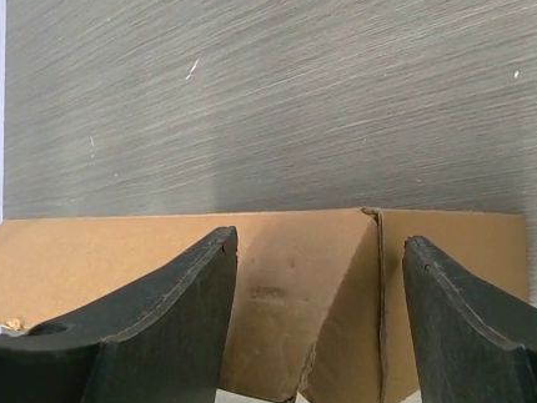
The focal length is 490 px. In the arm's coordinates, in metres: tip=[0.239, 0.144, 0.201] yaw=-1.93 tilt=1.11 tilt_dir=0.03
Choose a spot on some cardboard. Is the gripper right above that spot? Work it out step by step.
Cardboard: at (319, 330)
Spot straight below the gripper: (318, 244)
Gap right in the picture ≈ 0.014 m
Gap up in the picture ≈ -0.021 m
Picture right, in the arm's axes = (cos(yaw), sin(yaw)) = (cos(-1.93), sin(-1.93)) = (-0.352, -0.936)
Picture up, in the arm's axes = (-sin(yaw), cos(yaw)) = (0.936, -0.352)
Move = gap right * picture right + gap up * picture up = 0.014 * (-0.352, -0.936) + (-0.021) * (0.936, -0.352) = (-0.025, -0.006) m
Goal = tip + move = (0.239, 0.144) + (-0.025, -0.006) = (0.214, 0.138) m
Distance to move = sqrt((-0.025)^2 + (-0.006)^2) = 0.026 m
Lined up (within 0.02 m)? 0.026 >= 0.02, so no
